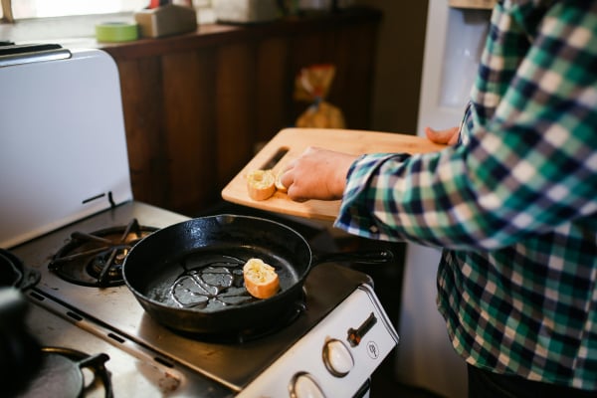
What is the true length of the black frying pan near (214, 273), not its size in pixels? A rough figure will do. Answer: 0.4 m
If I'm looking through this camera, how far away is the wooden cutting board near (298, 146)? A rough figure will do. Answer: 1.4 m
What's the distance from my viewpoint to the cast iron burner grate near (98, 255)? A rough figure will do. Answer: 1.2 m
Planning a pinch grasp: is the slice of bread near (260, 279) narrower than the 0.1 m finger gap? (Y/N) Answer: Y
